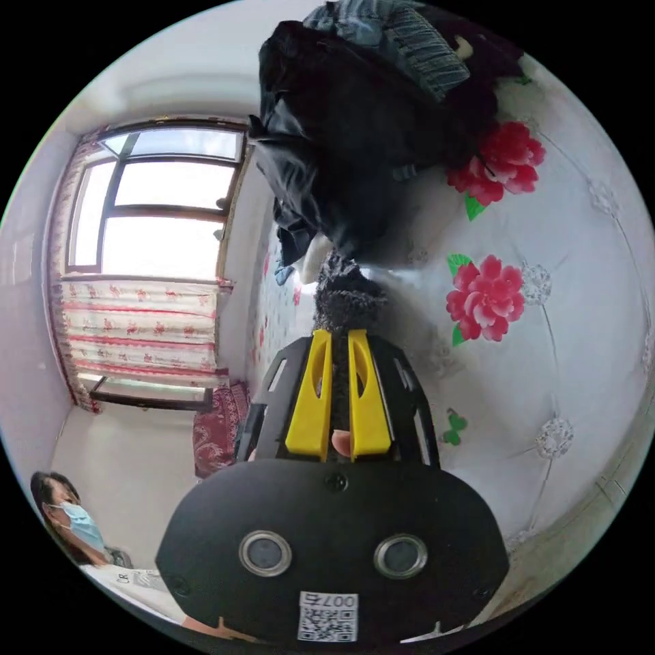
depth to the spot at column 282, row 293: 86.0cm.
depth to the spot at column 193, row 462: 159.8cm.
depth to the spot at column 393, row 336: 25.5cm.
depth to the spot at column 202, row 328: 177.5cm.
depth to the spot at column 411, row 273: 23.0cm.
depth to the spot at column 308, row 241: 43.2cm.
